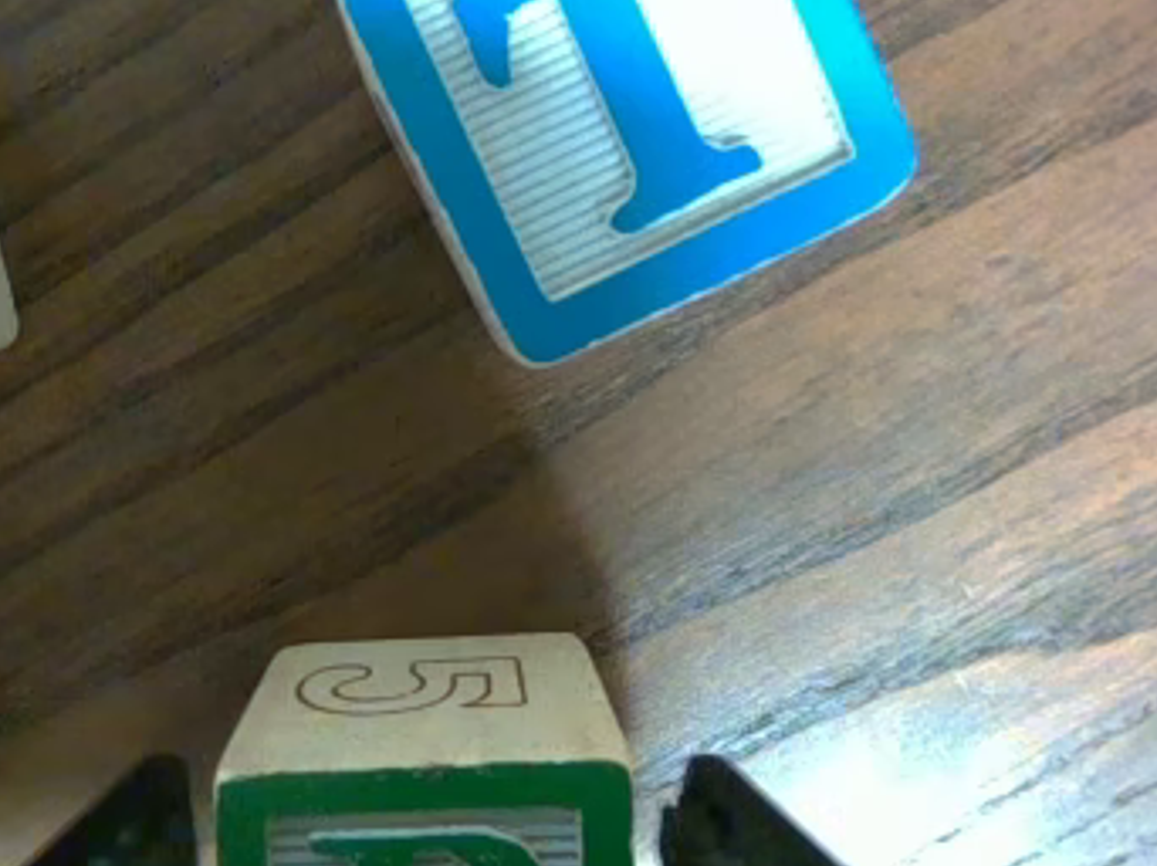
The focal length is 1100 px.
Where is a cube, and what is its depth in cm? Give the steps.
Pixel: (424, 772)
Edge pixels: (218, 837), (627, 837)
Apparent size = 627 - 218 = 409 px
True size ≈ 2.8 cm
Depth = focal length · true size / apparent size = 1100 · 2.8 / 409 = 7.5 cm
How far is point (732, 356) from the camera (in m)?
0.10
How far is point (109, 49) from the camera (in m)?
0.10
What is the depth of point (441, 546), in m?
0.11
